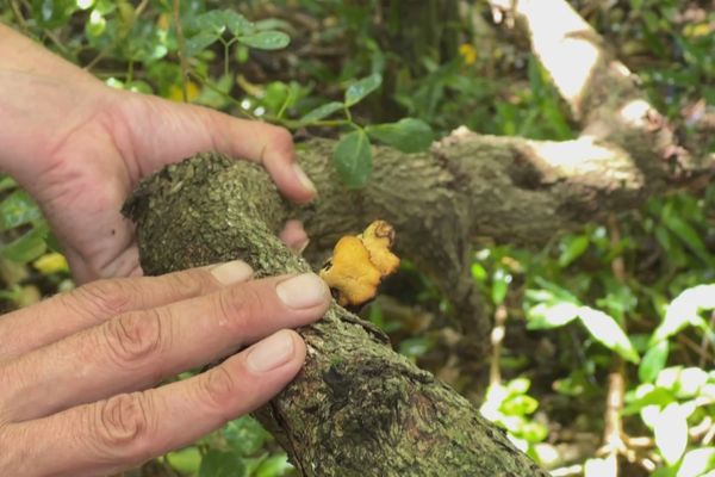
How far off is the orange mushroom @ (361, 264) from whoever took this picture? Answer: 424 mm.
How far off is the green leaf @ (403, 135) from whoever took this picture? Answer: 508 mm.
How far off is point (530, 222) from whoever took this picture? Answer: 586 mm.
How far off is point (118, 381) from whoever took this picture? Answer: 385 mm.
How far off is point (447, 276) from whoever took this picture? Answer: 603 mm.
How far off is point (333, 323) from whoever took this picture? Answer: 396 mm.
